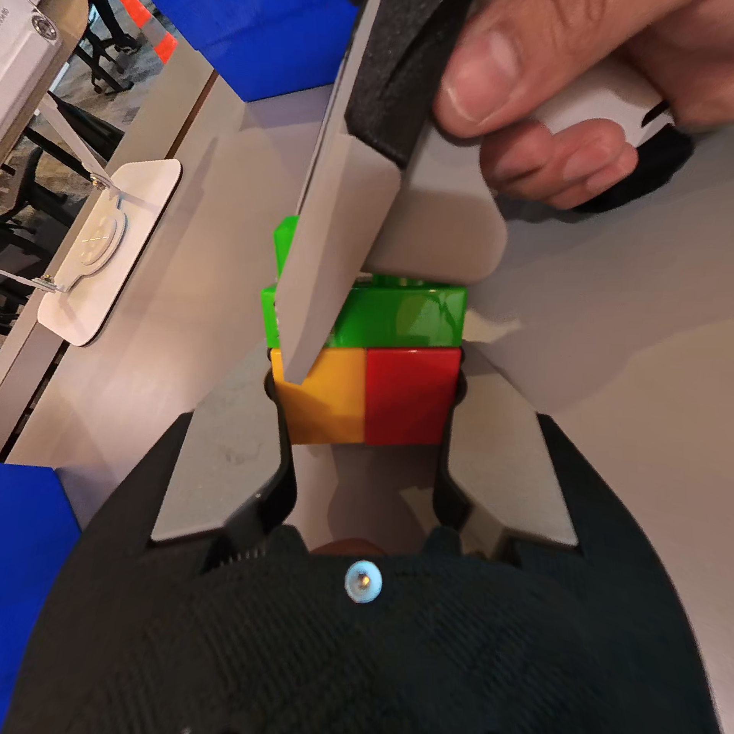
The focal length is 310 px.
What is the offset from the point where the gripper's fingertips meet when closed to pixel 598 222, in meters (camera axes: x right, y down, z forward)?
(0.107, -0.052, -0.011)

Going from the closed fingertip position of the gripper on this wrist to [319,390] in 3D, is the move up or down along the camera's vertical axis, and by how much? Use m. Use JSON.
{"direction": "down", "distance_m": 0.023}

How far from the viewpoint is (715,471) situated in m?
0.104

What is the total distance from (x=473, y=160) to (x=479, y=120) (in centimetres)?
1.1

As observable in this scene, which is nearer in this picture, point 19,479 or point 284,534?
point 284,534

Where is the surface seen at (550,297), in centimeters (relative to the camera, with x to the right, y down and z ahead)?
(8.4, -3.2, 14.1)

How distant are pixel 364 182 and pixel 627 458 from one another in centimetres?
13.1

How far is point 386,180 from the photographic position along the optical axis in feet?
0.215

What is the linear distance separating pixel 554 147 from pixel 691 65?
0.119ft

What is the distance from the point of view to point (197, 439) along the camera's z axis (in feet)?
0.263

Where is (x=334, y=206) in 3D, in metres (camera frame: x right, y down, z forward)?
(-0.007, -0.035, 0.068)

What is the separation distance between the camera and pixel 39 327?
0.376m

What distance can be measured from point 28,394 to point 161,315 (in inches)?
8.40

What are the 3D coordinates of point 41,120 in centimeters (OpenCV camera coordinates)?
(-382.4, -289.0, 361.8)

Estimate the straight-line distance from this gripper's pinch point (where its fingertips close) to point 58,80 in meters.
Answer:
7.043

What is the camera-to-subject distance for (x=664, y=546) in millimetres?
104

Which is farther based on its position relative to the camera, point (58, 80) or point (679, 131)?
point (58, 80)

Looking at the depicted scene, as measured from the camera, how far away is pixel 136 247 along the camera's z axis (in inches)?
12.61

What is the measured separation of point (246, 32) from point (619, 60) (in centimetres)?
28.1

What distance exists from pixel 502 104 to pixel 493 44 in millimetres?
11

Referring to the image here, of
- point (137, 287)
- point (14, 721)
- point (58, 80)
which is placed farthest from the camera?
point (58, 80)

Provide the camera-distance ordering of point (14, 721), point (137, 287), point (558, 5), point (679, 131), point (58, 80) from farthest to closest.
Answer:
point (58, 80)
point (137, 287)
point (679, 131)
point (558, 5)
point (14, 721)

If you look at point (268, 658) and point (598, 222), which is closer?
point (268, 658)

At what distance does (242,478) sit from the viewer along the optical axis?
7.0 cm

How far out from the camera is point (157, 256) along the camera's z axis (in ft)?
0.997

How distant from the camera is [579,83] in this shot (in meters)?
0.094

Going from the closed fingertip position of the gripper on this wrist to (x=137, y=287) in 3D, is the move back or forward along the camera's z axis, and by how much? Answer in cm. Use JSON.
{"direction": "forward", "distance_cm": 15.1}
